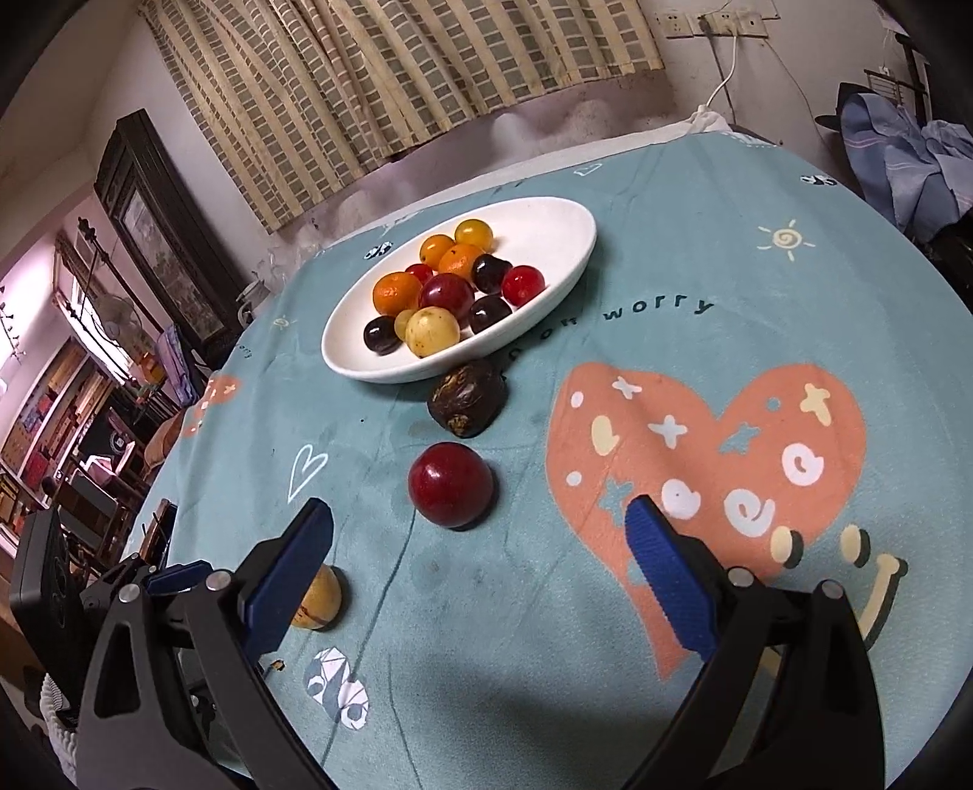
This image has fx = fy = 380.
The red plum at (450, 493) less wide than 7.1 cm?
yes
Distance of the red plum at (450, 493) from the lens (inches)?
The red plum at (450, 493) sits about 6.1 in away.
